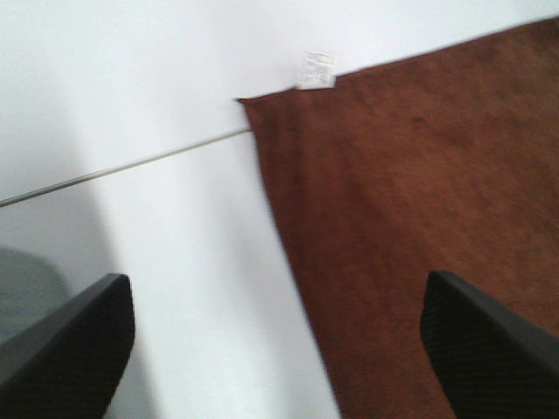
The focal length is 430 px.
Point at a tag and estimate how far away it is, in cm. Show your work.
Location: (317, 70)
Opposite edges: (300, 70), (333, 70)
Span in the image = 333 − 300 = 33 px
Actual span ≈ 2.8 cm
Depth = focal length × actual span ÷ span in the image = 430 × 2.8 ÷ 33 = 36.5 cm
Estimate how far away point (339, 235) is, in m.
0.33
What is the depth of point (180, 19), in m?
0.37
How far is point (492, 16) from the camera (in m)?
0.37
